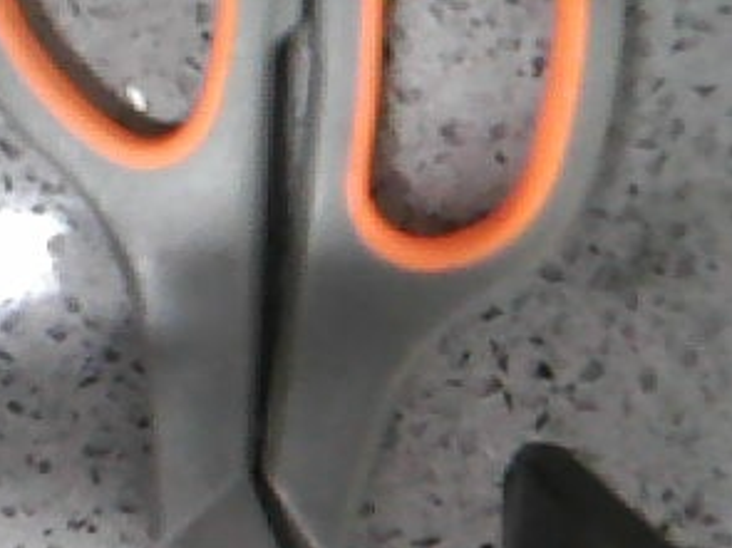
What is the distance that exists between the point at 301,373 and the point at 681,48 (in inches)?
2.36

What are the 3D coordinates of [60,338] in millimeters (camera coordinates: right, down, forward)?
(-38, 8, 150)

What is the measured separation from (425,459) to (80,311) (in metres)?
0.047

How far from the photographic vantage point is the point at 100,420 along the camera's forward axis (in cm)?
15.2

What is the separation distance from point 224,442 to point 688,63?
72mm

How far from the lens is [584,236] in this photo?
5.99 inches

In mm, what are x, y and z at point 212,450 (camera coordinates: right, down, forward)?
(-18, 21, 144)

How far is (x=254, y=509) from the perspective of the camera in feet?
0.477

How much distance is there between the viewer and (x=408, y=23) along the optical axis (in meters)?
0.146

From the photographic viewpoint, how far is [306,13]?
0.460ft

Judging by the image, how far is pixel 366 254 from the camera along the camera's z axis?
13.9 centimetres

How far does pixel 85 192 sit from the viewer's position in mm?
140

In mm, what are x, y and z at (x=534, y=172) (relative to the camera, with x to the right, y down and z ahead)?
(19, -12, 140)

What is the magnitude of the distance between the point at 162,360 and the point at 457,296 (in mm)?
35

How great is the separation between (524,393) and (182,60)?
0.194 ft

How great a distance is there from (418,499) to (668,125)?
56mm

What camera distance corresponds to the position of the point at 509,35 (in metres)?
0.148

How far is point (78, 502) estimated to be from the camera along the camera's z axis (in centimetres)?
15.4
